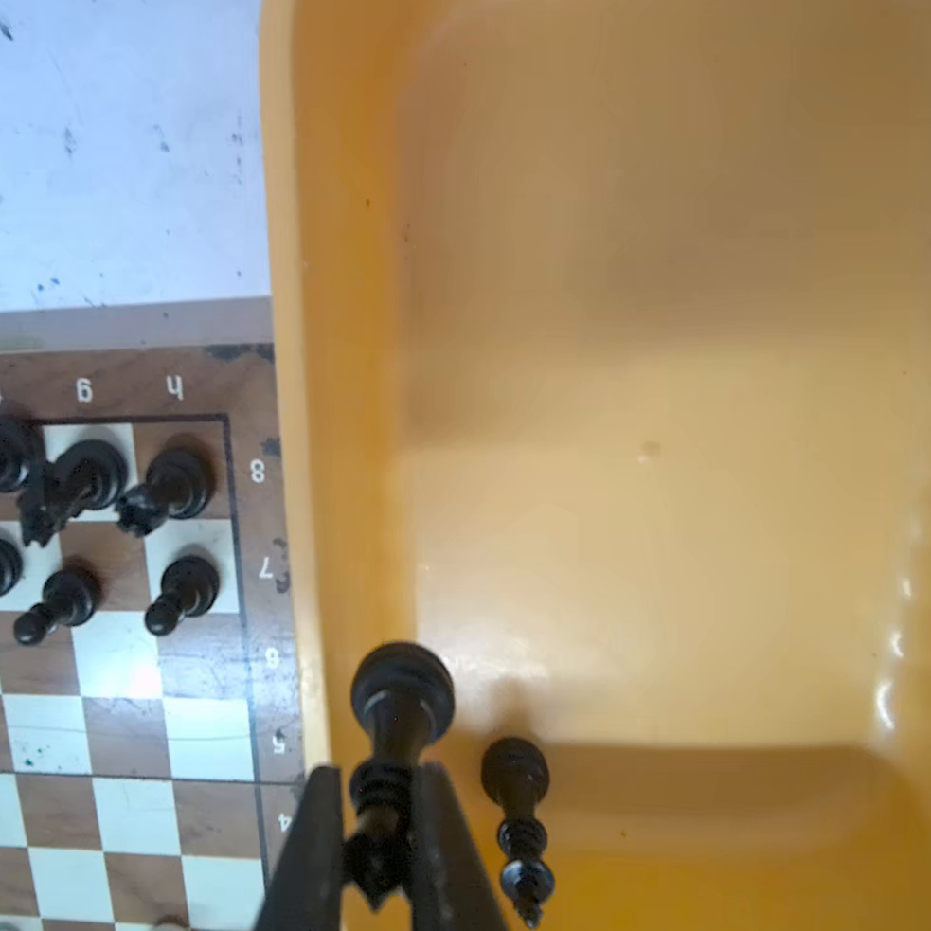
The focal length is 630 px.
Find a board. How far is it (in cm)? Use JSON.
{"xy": [63, 788], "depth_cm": 19.5}
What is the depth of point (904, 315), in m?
0.154
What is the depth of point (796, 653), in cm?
17.4
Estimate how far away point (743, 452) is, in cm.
16.4
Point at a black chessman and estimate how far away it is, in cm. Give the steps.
Location: (189, 579)
Edges: (168, 633), (202, 557)
Span in the image = √((202 − 168)² + (633 − 557)²) = 83 px
True span ≈ 2.2 cm
Depth = focal length × true span / span in the image = 630 × 2.2 / 83 = 16.7 cm
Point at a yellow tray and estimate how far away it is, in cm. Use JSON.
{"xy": [789, 156], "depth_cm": 15.0}
